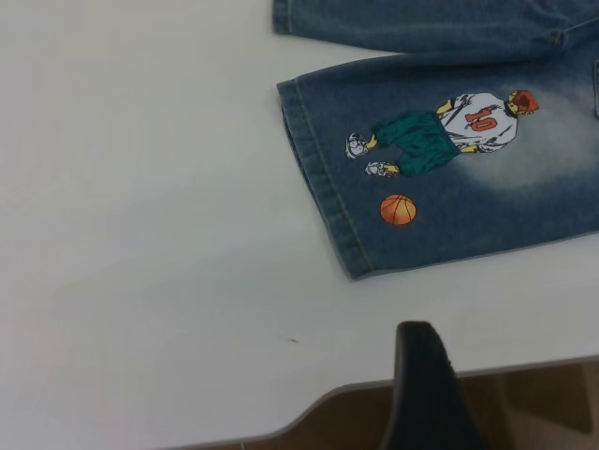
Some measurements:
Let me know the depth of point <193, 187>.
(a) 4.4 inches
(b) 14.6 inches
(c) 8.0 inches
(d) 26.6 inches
b
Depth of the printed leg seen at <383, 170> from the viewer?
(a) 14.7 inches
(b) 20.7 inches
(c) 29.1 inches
a
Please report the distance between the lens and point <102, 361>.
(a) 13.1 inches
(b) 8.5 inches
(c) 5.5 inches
a
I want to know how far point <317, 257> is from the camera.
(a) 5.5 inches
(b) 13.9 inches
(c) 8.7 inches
b
